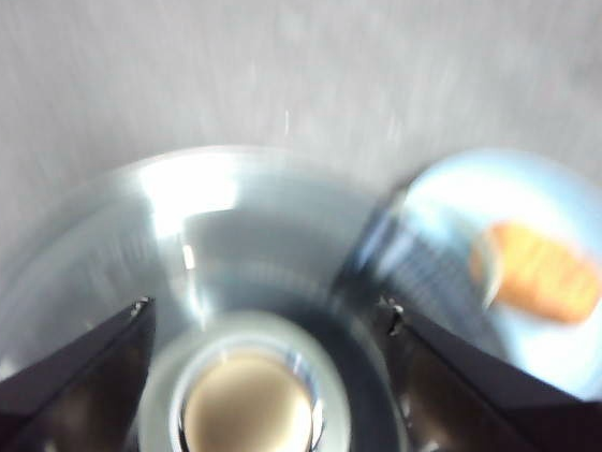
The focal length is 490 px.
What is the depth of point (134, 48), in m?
0.446
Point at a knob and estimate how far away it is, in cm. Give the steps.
Position in the image: (243, 417)
Edges: (184, 409), (311, 409)
Span in pixels = 311 - 184 = 127 px
Physical span ≈ 3.8 cm
Depth = focal length · physical span / span in pixels = 490 · 3.8 / 127 = 14.7 cm
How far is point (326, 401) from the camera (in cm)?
16.7
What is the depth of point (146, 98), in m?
0.424
